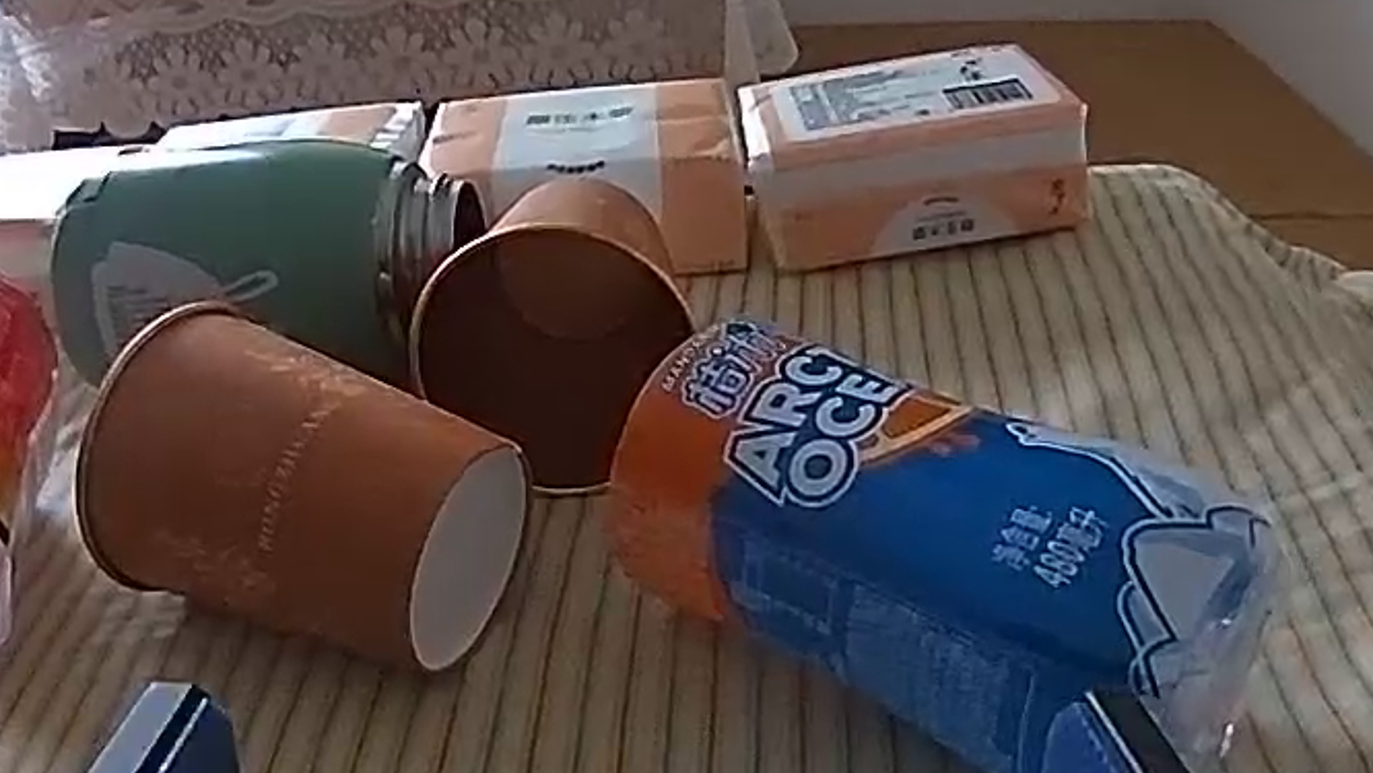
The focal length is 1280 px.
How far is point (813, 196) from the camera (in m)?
0.414
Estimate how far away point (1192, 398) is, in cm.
33.3
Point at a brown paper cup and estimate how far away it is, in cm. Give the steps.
Position in the image: (269, 481)
Edge pixels: (242, 616), (357, 373)
Size in pixels = √((357 - 242)² + (616 - 373)²) = 269 px
Actual size ≈ 5.9 cm
Depth = focal length × actual size / size in pixels = 1280 × 5.9 / 269 = 28.1 cm
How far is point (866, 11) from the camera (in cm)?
177.8
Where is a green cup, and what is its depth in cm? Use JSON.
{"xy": [314, 240], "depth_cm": 34.8}
